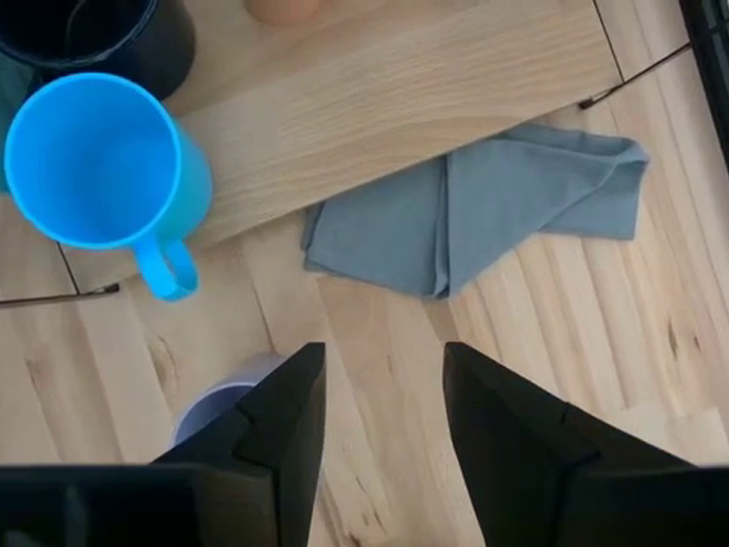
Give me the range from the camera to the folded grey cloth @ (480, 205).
About 37.6 cm.
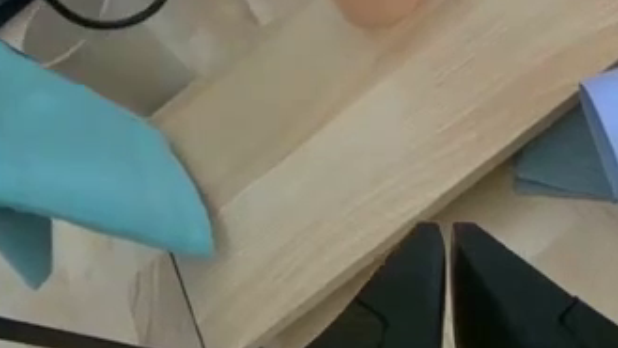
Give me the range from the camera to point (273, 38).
About 43.1 cm.
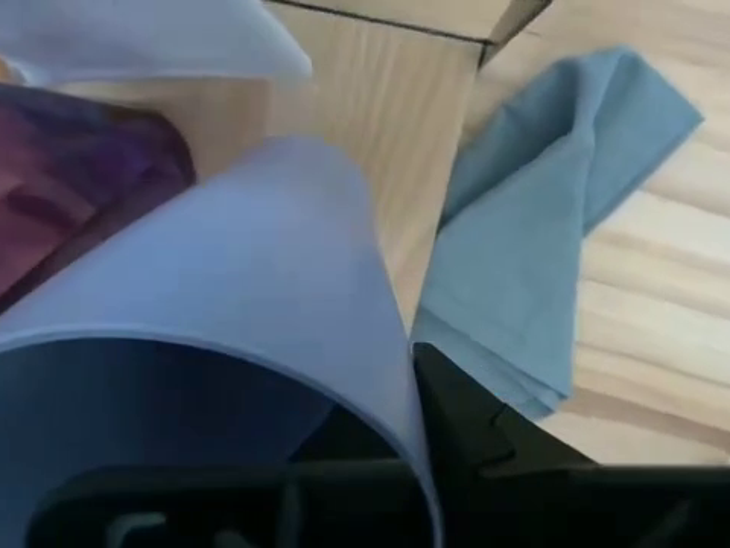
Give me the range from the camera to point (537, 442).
About 6.5 cm.
